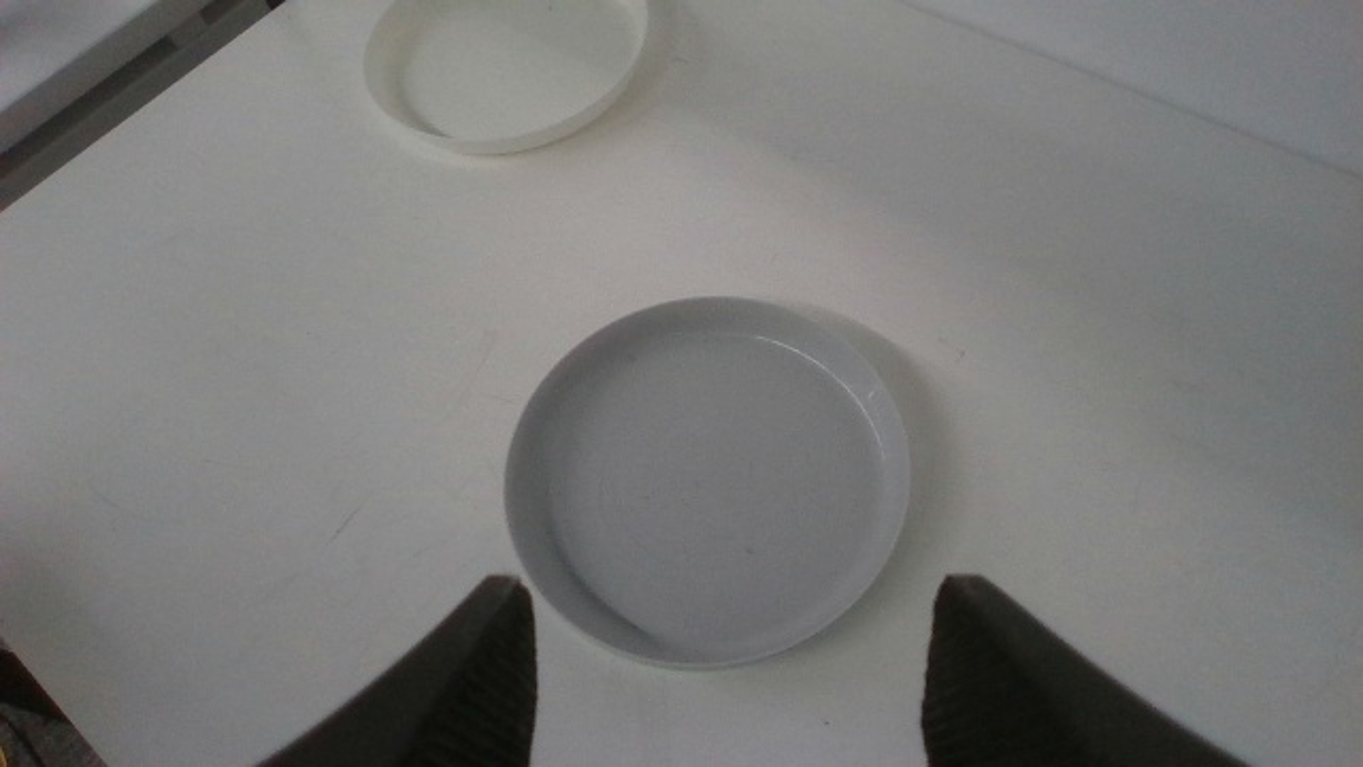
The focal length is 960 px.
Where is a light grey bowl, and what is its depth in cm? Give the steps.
Location: (708, 480)
Edges: (529, 572), (887, 393)
Size in the image = sqrt((887 - 529)^2 + (572 - 393)^2) = 400 px
True size: about 18.3 cm
Distance = focal length * true size / size in the image = 960 * 18.3 / 400 = 43.9 cm
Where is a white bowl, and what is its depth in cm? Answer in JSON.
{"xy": [507, 69], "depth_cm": 62.0}
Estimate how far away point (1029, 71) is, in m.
0.559
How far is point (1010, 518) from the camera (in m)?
0.418
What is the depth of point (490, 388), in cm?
49.4
